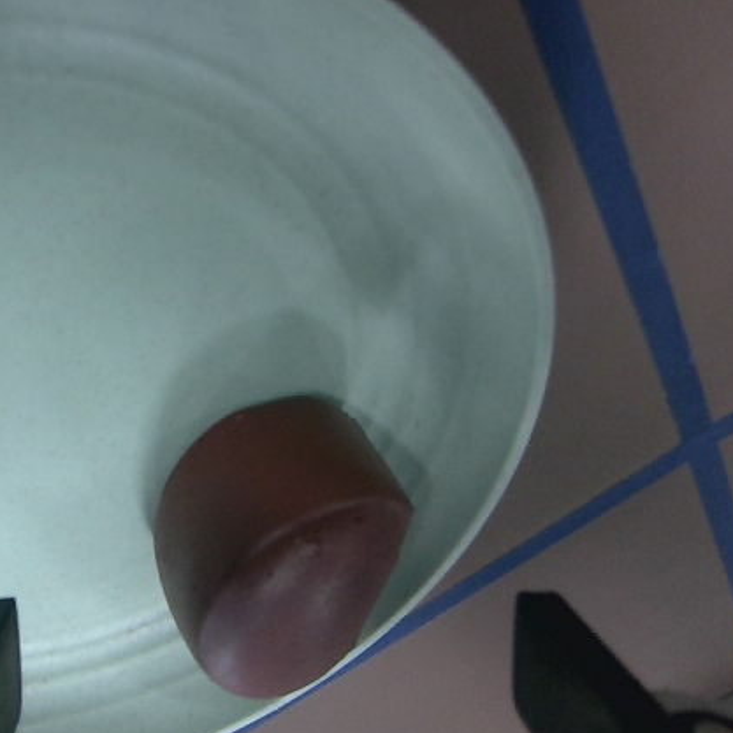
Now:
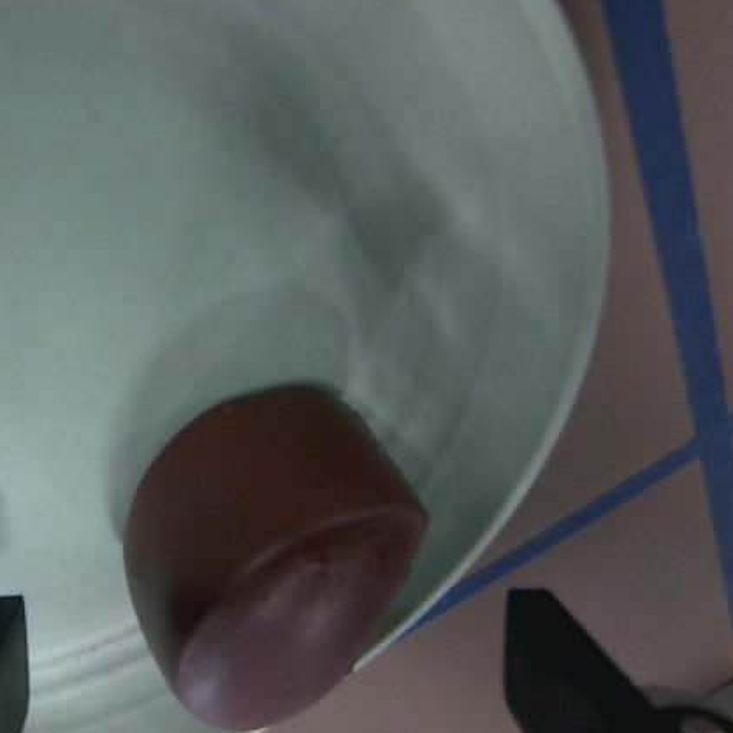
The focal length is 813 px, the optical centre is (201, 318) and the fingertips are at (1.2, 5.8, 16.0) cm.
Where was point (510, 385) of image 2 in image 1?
[484, 395]
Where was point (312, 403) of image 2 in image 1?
[311, 410]
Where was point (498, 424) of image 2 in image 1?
[477, 429]
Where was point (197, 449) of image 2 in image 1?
[214, 450]
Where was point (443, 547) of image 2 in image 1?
[437, 537]
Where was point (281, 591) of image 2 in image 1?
[283, 569]
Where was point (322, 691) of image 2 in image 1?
[329, 662]
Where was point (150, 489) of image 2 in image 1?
[175, 485]
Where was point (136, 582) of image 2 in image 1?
[163, 565]
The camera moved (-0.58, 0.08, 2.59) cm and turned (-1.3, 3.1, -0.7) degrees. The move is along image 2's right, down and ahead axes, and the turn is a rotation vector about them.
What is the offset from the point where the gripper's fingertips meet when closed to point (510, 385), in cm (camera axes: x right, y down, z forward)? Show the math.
Same point in image 1: (484, 395)
Lens distortion: small
Corrected for the turn = (484, 395) rotated by (1.3, -3.1, 0.7) degrees = (434, 378)
Disparity in x = 434 - 510 = -76 px
Pixels from centre = 434 - 201 = 233 px
Depth = (focal length × move right - pixels from centre × move ahead) / disparity = (813 × (-0.58) - 233 × 2.59) / (-76) = (-471.54 - 603.47) / (-76) = -1075.01 / (-76) = 14.1 cm
Right of the camera = (x - centre x) × depth / focal length = (510 - 201) × 14.1 / 813 = 5.4 cm
Down from the camera = (y - centre y) × depth / focal length = (385 - 318) × 14.1 / 813 = 1.2 cm
Offset = (right, down, depth) - fingertips = (5.4, 1.2, 14.1) - (1.2, 5.8, 16.0) = (4.2, -4.6, -1.9) cm
Between the fingers? no
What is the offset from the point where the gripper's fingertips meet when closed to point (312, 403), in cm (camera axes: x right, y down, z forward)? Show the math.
Same point in image 1: (311, 410)
Lens distortion: small
Corrected for the turn = (311, 410) rotated by (1.3, -3.1, 0.7) degrees = (265, 392)
Disparity in x = 265 - 312 = -47 px
Pixels from centre = 265 - 201 = 64 px
Depth = (focal length × move right - pixels from centre × move ahead) / disparity = (813 × (-0.58) - 64 × 2.59) / (-47) = (-471.54 - 165.76) / (-47) = -637.3 / (-47) = 13.6 cm
Right of the camera = (x - centre x) × depth / focal length = (312 - 201) × 13.6 / 813 = 1.9 cm
Down from the camera = (y - centre y) × depth / focal length = (403 - 318) × 13.6 / 813 = 1.4 cm
Offset = (right, down, depth) - fingertips = (1.9, 1.4, 13.6) - (1.2, 5.8, 16.0) = (0.7, -4.4, -2.4) cm
Between the fingers? no
